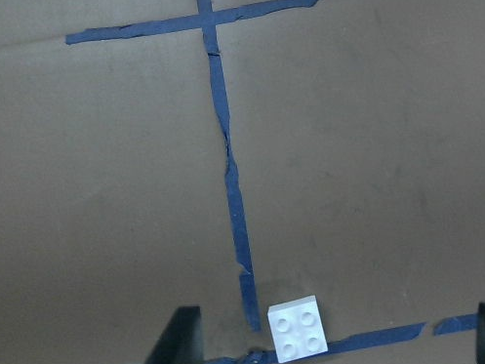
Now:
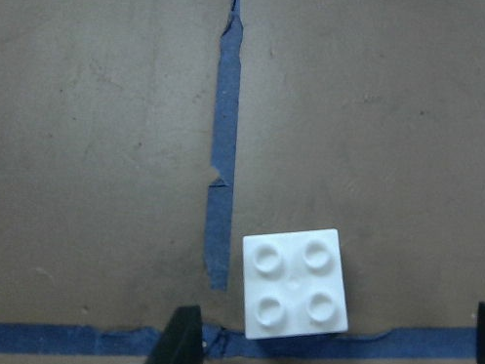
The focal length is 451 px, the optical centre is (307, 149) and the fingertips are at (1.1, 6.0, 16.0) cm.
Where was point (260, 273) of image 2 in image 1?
[280, 332]
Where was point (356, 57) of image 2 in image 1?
[313, 177]
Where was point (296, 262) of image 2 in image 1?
[297, 323]
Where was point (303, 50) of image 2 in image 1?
[279, 178]
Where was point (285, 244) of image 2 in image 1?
[290, 314]
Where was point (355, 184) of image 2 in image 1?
[322, 261]
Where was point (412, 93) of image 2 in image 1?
[348, 197]
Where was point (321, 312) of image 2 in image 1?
[313, 345]
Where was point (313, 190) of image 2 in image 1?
[299, 268]
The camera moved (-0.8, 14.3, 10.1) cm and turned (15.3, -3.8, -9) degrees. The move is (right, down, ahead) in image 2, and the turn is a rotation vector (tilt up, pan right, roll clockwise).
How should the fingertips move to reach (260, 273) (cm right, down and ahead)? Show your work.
Same point in image 1: (280, 332)
Lens distortion: small
With the camera's turn undone = (280, 332) rotated by (-15.3, 3.8, 9) degrees = (265, 486)
Shift in y = 486 - 273 = 213 px
Pixels from centre = 486 - 149 = 337 px
Depth = (focal length × move down - pixels from centre × move ahead) / shift = (451 × 14.3 - 337 × 10.1) / 213 = (6449.3 - 3403.7) / 213 = 3045.6 / 213 = 14.3 cm
Right of the camera = (x - centre x) × depth / focal length = (260 - 307) × 14.3 / 451 = -1.5 cm
Down from the camera = (y - centre y) × depth / focal length = (273 - 149) × 14.3 / 451 = 3.9 cm
From the fingertips = (right, down, depth) - fingertips = (-1.5, 3.9, 14.3) - (1.1, 6.0, 16.0) = (-2.6, -2.1, -1.7) cm
Between the fingers? no
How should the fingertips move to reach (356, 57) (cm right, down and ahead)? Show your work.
Same point in image 1: (313, 177)
Lens distortion: small
With the camera's turn undone = (313, 177) rotated by (-15.3, 3.8, 9) degrees = (330, 306)
Shift in y = 306 - 57 = 249 px
Pixels from centre = 306 - 149 = 157 px
Depth = (focal length × move down - pixels from centre × move ahead) / shift = (451 × 14.3 - 157 × 10.1) / 249 = (6449.3 - 1585.7) / 249 = 4863.6 / 249 = 19.5 cm
Right of the camera = (x - centre x) × depth / focal length = (356 - 307) × 19.5 / 451 = 2.1 cm
Down from the camera = (y - centre y) × depth / focal length = (57 - 149) × 19.5 / 451 = -4.0 cm
From the fingertips = (right, down, depth) - fingertips = (2.1, -4.0, 19.5) - (1.1, 6.0, 16.0) = (1.0, -10.0, 3.5) cm
Between the fingers? no
